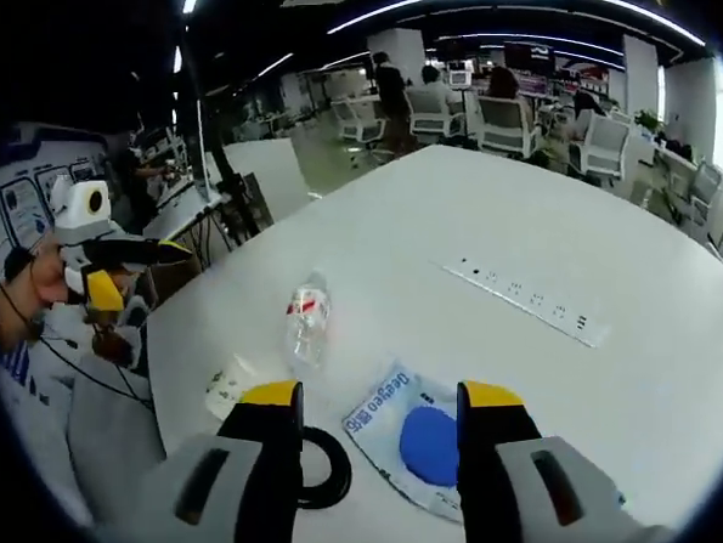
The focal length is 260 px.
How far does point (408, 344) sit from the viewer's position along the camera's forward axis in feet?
1.075

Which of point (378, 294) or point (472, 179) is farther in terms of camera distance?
point (472, 179)

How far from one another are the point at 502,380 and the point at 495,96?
7.111ft

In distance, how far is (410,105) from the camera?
2392 millimetres

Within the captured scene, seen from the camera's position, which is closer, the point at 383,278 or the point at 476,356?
the point at 476,356

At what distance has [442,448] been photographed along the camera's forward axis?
0.683ft

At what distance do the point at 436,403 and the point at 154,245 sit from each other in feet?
1.230

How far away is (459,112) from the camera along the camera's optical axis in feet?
8.049

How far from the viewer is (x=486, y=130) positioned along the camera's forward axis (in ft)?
6.023

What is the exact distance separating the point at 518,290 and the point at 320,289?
12.08 inches

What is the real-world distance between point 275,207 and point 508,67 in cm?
296.0

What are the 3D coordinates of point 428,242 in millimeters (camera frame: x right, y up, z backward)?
(128, 56, -477)

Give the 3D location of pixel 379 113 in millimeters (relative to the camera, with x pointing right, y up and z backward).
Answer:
(225, 2151, -3007)

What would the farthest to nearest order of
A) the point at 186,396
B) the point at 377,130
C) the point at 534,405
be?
1. the point at 377,130
2. the point at 186,396
3. the point at 534,405

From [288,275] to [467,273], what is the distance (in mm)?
331

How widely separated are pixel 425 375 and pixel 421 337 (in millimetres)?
59

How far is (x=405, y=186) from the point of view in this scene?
0.680m

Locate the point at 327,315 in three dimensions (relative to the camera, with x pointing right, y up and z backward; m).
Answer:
(-0.051, -0.065, -0.378)

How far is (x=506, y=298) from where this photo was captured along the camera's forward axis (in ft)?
1.118

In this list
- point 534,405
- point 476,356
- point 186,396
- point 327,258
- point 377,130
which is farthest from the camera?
point 377,130

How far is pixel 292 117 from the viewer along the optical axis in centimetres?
460.7

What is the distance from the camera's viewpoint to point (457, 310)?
1.145ft
